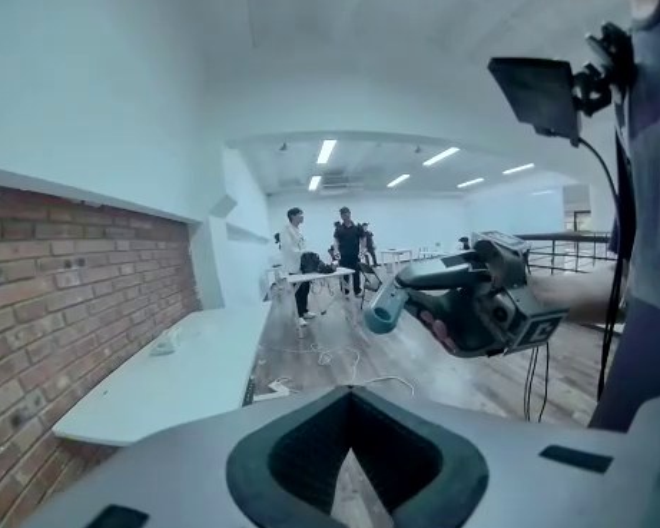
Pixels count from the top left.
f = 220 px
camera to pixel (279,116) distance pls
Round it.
166 centimeters
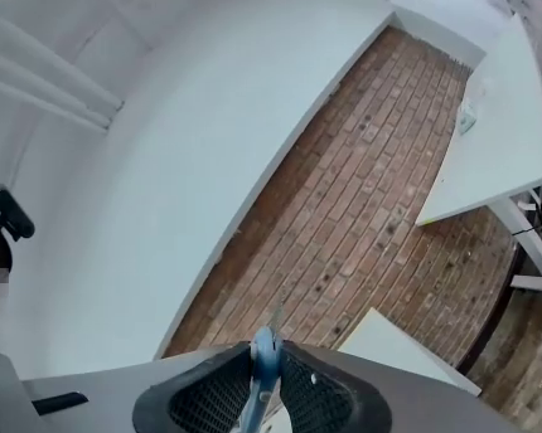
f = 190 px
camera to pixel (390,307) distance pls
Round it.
67 centimeters
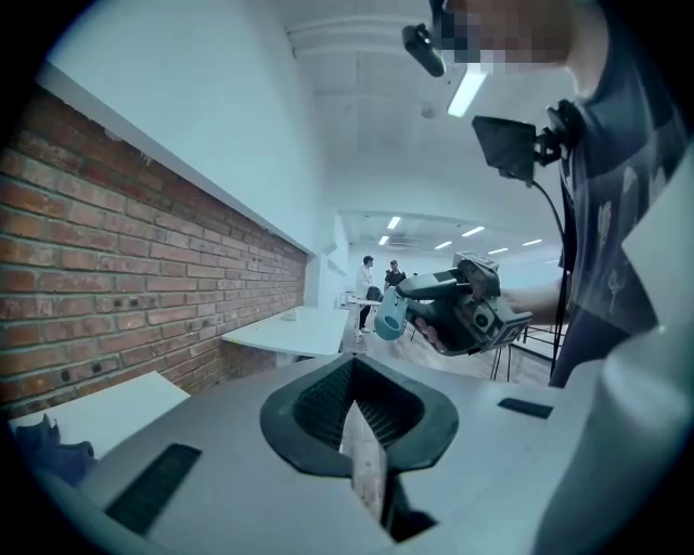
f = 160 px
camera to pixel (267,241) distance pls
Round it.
111 centimeters
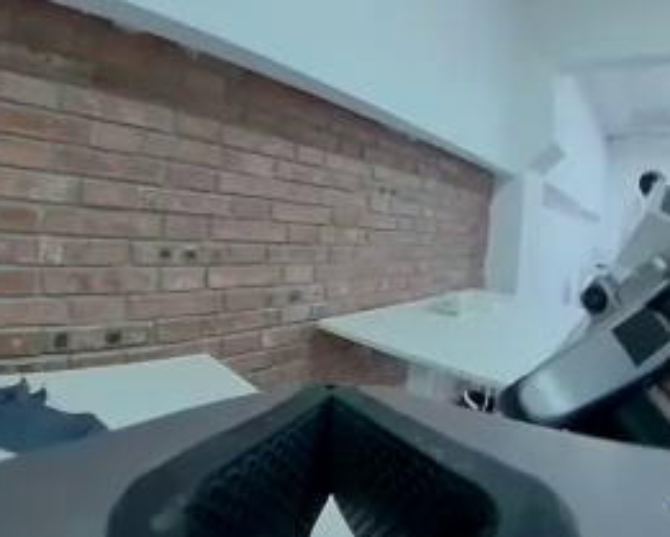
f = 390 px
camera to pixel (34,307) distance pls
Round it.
61 centimeters
